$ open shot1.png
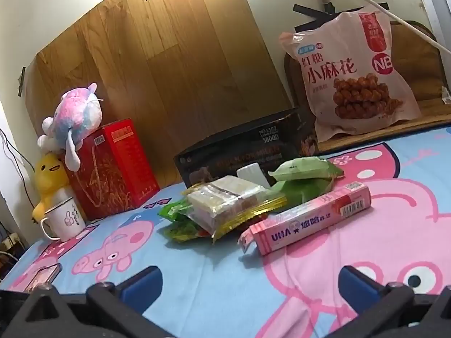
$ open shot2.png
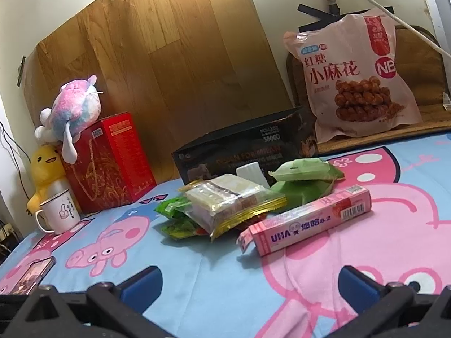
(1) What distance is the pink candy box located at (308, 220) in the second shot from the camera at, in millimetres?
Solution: 228
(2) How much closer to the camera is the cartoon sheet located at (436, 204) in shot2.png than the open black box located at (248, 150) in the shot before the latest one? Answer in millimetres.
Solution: 150
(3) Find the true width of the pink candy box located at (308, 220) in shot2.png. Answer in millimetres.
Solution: 28
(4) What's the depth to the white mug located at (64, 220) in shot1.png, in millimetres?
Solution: 521
